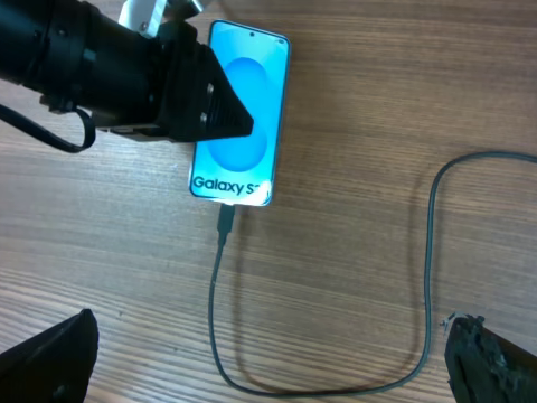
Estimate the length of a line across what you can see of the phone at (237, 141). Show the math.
Physical span ≈ 15.0 cm
Opposite edges: (229, 203), (253, 28)
Span in pixels = sqrt((253 - 229)^2 + (203 - 28)^2) = 177 px
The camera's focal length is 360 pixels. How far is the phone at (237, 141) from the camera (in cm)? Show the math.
Depth = focal length * physical span / span in pixels = 360 * 15.0 / 177 = 30.5 cm
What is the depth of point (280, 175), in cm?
31.8
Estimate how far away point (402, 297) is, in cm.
29.6
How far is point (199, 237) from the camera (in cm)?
33.1
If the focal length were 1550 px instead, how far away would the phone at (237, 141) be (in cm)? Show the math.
Depth = focal length * physical span / span in pixels = 1550 * 15.0 / 177 = 131.4 cm
